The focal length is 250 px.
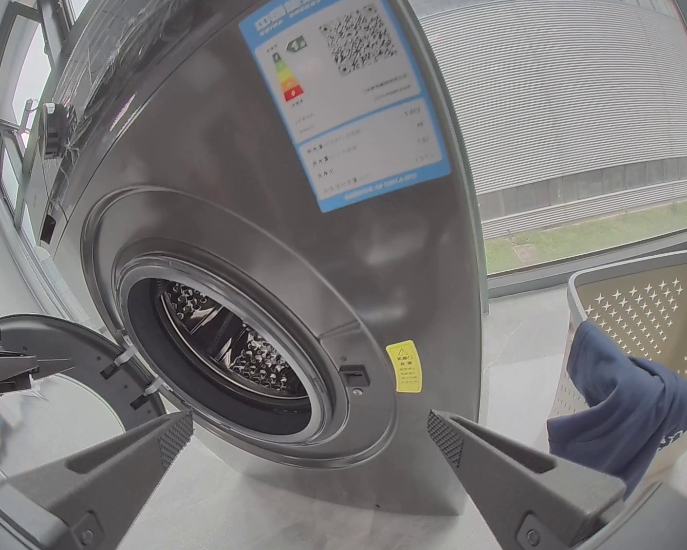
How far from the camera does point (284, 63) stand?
9.5cm

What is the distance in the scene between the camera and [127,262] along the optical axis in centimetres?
21.1

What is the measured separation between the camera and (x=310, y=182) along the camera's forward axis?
0.409ft

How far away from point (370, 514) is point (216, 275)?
0.58m

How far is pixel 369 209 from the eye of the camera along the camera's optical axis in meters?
0.13

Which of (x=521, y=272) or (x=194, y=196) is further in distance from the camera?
(x=521, y=272)

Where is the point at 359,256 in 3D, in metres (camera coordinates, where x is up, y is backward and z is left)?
(0.010, -0.141, -0.009)

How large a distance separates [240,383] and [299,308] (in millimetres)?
333

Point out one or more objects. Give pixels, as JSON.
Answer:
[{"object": "window wall", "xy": [595, 126]}]

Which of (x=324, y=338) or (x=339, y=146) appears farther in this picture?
(x=324, y=338)

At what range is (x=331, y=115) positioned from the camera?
10.6 cm

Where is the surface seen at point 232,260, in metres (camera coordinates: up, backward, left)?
(0.011, -0.174, 0.081)

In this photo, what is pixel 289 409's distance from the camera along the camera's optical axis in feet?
1.21

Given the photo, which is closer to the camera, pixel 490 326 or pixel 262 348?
pixel 262 348

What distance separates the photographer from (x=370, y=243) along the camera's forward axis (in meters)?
0.14

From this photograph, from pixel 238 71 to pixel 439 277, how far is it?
0.493 ft

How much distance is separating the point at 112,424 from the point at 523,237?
124.5 cm

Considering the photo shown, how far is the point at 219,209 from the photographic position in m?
0.15
